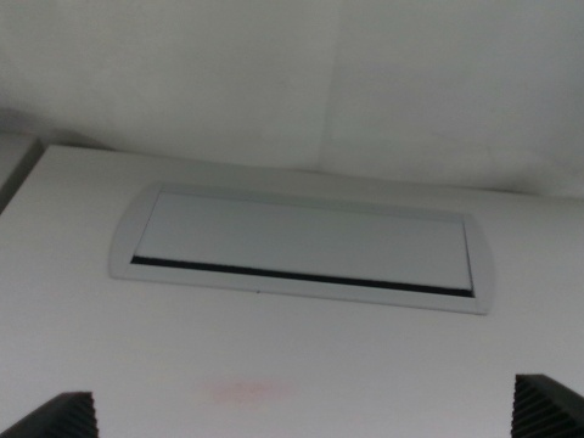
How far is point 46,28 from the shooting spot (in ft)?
1.63

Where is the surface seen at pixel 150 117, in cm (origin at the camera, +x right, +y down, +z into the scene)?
(-13.9, -10.0, 55.3)

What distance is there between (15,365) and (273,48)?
317mm

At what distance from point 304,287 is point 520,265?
19.2 centimetres

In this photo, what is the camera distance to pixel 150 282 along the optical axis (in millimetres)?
466

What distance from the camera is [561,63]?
0.45 m

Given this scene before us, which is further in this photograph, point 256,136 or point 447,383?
point 256,136

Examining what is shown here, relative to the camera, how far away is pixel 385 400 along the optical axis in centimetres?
39.3

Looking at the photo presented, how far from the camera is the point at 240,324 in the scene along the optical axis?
437 millimetres

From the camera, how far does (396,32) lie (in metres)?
0.45

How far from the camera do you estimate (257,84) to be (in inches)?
19.84

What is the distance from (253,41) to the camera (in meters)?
0.47

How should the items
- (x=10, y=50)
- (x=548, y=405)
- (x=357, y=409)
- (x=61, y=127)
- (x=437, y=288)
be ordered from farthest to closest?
1. (x=61, y=127)
2. (x=10, y=50)
3. (x=437, y=288)
4. (x=357, y=409)
5. (x=548, y=405)

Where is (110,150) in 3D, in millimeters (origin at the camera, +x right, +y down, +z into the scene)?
(-191, -73, 597)

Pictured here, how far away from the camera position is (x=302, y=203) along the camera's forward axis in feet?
1.77

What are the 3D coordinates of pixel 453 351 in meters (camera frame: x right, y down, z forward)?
(0.124, 0.102, 0.418)

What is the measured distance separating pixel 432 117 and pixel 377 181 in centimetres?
8.8

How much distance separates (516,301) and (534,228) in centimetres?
9.2

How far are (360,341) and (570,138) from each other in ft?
0.93

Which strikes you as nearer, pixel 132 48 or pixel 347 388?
pixel 347 388

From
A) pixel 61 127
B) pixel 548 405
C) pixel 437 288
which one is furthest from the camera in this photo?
pixel 61 127

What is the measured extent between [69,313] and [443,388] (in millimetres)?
293

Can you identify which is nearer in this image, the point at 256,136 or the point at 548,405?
the point at 548,405
